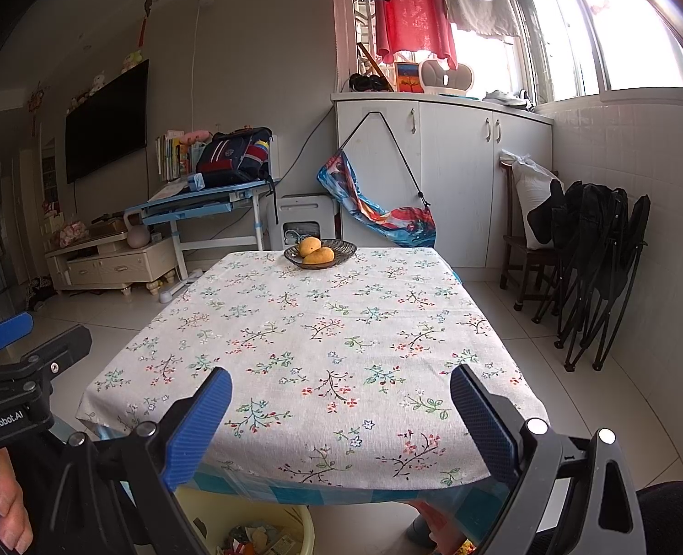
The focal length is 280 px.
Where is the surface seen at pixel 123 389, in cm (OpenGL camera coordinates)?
(-24.6, -12.1, -22.7)

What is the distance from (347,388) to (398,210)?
3.923 feet

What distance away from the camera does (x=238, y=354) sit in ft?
0.999

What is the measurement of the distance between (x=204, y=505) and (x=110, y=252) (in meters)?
1.870

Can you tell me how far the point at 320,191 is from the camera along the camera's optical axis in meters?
1.574

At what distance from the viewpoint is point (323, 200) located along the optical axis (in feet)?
4.540

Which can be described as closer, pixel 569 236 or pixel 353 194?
pixel 569 236

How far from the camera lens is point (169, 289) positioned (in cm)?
147.4

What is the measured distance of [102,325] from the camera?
46.36 inches

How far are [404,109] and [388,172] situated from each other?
13.27 inches

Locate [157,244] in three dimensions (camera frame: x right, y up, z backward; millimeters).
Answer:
(-1142, 223, -1476)

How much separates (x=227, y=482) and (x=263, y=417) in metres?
0.128

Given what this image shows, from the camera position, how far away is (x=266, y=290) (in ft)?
1.537

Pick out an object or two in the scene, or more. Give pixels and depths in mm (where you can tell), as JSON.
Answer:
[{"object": "dark dish", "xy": [343, 251]}, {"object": "floral tablecloth", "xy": [323, 343], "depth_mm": 322}]

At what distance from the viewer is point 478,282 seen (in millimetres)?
1470

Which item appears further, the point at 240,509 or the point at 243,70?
the point at 243,70

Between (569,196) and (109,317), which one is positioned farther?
(109,317)

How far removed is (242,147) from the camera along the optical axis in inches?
45.45
